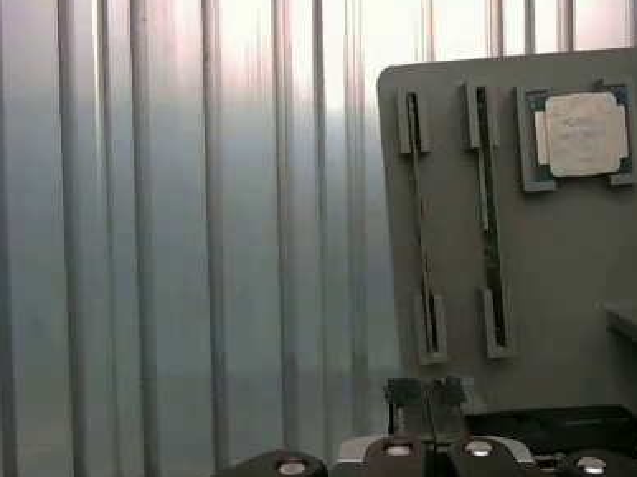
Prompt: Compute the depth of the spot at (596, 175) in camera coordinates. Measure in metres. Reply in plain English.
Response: The spot at (596, 175) sits about 0.342 metres away.

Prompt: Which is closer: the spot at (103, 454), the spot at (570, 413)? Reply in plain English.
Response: The spot at (570, 413) is nearer the lens.

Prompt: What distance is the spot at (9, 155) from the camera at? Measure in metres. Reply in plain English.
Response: Estimated at 0.380 metres.

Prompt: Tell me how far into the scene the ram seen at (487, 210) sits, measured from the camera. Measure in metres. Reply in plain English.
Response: That's 0.338 metres.

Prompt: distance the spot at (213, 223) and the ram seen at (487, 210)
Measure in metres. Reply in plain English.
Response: About 0.151 metres, straight-line.

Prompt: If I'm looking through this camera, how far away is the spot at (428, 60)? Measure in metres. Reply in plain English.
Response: The depth is 0.354 metres.

